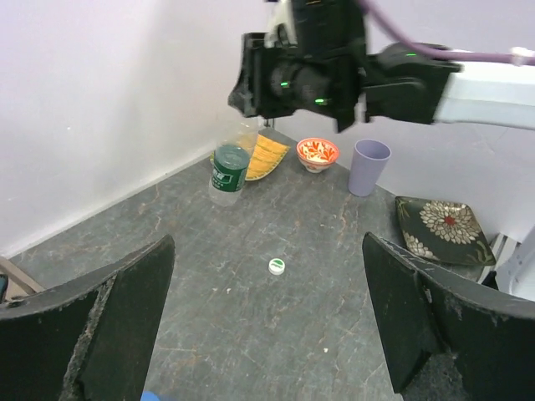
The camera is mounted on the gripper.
- If the gripper were to line up with the greenish bottle, would it shift left or right?
A: right
B: left
- B: left
- How far is the greenish bottle in front of your fingers, counting only the gripper's forward direction?
A: 50 centimeters
B: 19 centimeters
C: 31 centimeters
D: 81 centimeters
- C: 31 centimeters
